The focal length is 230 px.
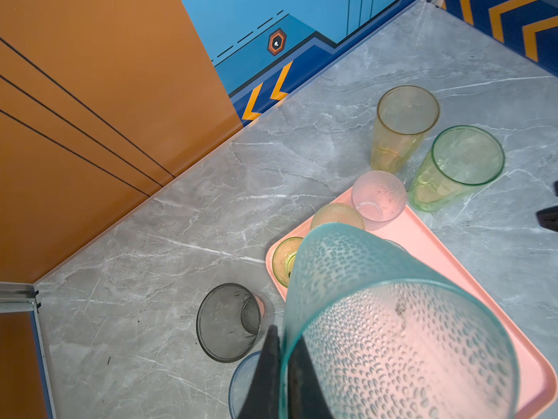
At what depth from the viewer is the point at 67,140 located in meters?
0.384

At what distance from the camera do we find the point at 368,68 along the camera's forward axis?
21.20 inches

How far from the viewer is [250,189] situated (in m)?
0.501

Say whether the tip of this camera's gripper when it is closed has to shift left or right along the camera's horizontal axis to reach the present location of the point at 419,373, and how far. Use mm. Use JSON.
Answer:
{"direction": "right", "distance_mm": 63}

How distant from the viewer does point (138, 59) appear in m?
0.358

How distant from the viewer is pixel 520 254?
0.368 metres

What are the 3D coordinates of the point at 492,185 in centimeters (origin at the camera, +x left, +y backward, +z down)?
(-38.3, -40.8, -4.0)

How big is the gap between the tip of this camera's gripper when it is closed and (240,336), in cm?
22.3

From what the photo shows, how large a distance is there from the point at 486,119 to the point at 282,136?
409 mm

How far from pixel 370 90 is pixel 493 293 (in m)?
0.426

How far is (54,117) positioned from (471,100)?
0.736m

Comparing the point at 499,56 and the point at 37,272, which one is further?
the point at 37,272

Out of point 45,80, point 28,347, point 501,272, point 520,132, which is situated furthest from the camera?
point 28,347

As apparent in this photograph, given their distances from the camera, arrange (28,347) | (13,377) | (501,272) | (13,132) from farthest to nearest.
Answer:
1. (28,347)
2. (13,377)
3. (501,272)
4. (13,132)

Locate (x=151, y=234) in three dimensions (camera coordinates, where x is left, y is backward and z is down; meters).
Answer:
(0.273, -0.513, 0.049)

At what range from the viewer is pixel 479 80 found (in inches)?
18.67

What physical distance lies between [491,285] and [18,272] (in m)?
0.904

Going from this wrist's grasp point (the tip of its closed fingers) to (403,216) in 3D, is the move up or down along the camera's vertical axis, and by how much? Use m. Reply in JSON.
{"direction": "up", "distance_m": 0.038}

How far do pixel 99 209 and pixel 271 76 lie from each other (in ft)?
1.513

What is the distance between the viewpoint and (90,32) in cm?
30.7

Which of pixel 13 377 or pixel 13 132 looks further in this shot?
pixel 13 377

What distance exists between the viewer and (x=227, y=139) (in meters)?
0.579

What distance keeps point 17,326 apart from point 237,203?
0.508m

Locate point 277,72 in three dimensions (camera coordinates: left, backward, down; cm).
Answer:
(0.4, -52.1, -28.6)

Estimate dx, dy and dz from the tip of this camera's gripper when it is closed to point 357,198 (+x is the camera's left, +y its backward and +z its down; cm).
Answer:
(-11.4, -25.0, -6.4)

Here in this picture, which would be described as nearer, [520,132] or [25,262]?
[520,132]

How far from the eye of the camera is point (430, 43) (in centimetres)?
52.6
